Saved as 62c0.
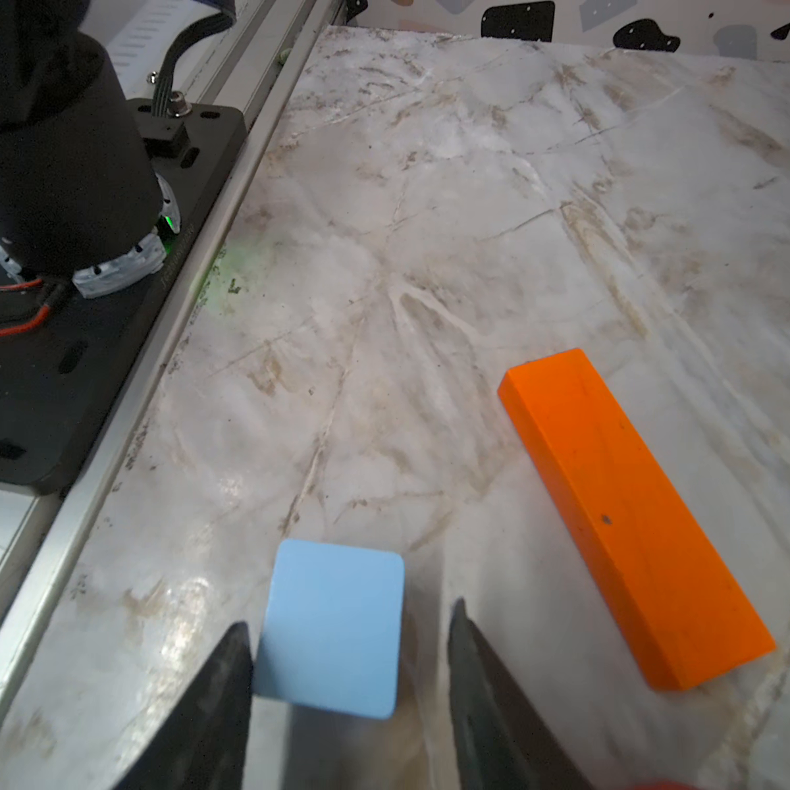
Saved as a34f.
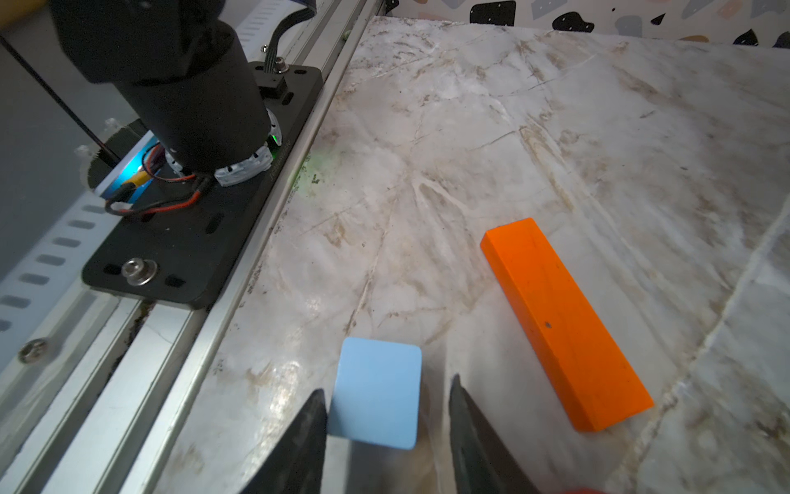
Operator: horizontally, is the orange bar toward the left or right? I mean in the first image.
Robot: right
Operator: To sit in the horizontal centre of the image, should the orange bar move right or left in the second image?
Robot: left
